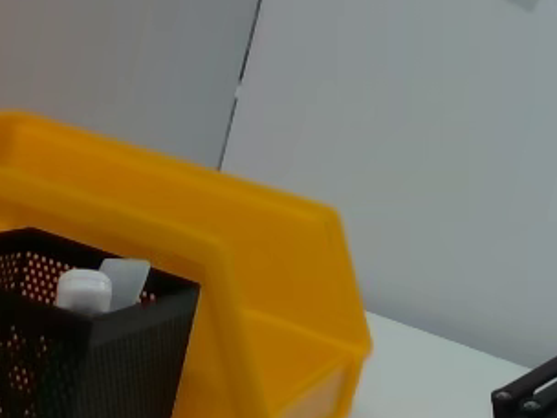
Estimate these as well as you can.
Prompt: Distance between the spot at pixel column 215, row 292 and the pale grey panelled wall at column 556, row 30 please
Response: 49.2 centimeters

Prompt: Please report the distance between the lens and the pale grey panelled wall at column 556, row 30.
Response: 81.3 centimeters

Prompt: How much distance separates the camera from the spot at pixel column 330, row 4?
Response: 87.0 centimeters

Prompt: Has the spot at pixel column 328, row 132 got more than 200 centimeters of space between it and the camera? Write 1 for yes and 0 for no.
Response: 0

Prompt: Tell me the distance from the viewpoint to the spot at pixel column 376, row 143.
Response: 86.8 centimeters

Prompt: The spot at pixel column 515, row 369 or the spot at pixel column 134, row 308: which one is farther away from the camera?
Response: the spot at pixel column 515, row 369

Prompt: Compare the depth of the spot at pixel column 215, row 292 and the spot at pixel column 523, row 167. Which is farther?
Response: the spot at pixel column 523, row 167

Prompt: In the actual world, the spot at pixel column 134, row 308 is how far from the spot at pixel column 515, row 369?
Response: 50.0 centimeters

